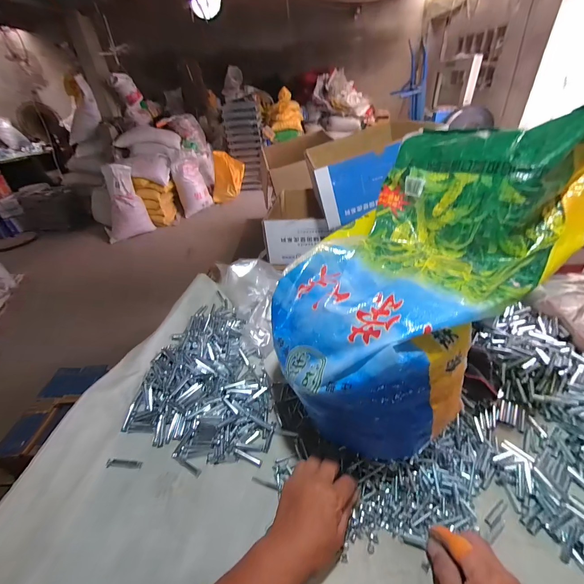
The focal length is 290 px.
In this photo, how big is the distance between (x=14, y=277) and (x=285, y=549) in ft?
7.812

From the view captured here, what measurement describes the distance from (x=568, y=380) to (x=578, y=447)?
0.120 m

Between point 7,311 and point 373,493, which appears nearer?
point 373,493

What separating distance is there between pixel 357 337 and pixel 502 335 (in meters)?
0.505

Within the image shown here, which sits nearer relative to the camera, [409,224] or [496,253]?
[496,253]

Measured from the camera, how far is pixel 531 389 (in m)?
0.576

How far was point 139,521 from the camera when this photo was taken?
1.451 feet

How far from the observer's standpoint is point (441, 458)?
46.6cm

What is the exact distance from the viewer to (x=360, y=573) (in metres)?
0.392

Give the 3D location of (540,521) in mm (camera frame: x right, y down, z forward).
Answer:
(359, 332, 420)

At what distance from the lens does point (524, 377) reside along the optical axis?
59.0 cm

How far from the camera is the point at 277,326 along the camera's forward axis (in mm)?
463

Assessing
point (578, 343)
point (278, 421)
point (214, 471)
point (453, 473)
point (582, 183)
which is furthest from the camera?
point (578, 343)

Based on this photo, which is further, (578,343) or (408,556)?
(578,343)

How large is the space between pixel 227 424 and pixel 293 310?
263 millimetres

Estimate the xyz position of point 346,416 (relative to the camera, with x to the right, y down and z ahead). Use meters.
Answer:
(0.074, 0.170, 0.396)

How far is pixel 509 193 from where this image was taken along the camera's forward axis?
0.402m

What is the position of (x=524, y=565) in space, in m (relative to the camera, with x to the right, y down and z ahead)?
(0.319, 0.376, 0.399)

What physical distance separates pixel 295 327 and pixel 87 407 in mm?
423

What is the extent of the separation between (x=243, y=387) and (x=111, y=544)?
30.2 cm

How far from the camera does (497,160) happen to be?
16.01 inches

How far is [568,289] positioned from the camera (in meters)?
0.847

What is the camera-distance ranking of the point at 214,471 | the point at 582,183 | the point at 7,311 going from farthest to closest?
the point at 7,311
the point at 214,471
the point at 582,183
